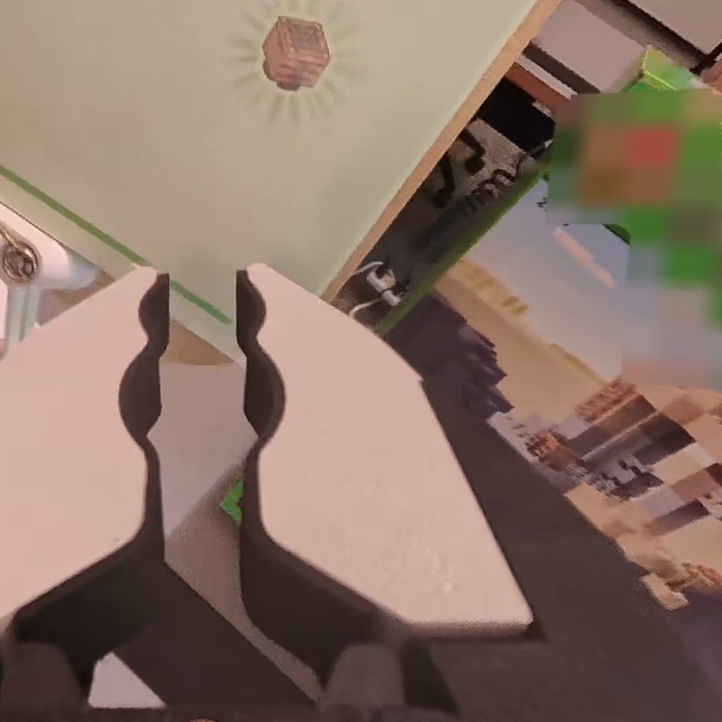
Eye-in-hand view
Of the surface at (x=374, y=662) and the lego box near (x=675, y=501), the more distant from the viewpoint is the lego box near (x=675, y=501).
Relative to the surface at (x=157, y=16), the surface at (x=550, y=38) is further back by 131.8 centimetres.
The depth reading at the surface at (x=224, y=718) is 5.3 centimetres.
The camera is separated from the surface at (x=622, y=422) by 25.1 centimetres.
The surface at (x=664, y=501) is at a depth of 26.1 centimetres.
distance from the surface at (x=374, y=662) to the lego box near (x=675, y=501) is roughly 22.0 centimetres
